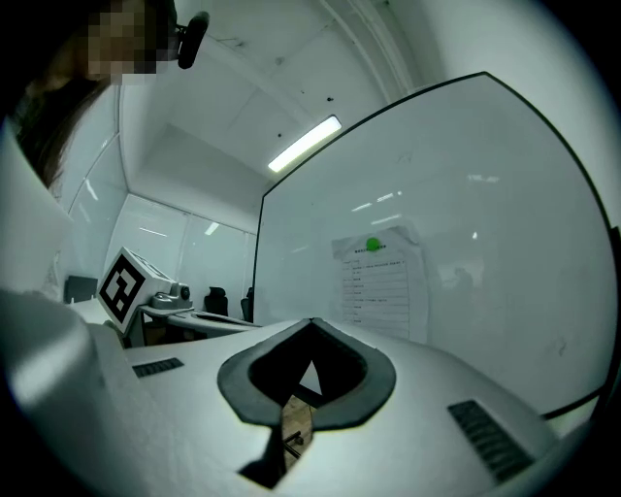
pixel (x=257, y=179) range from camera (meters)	3.26
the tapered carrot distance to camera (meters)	not in the image
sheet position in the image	(x=381, y=283)
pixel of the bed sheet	not in this picture
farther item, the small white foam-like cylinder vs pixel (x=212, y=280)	not in frame
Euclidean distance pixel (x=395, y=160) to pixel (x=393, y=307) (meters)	0.36
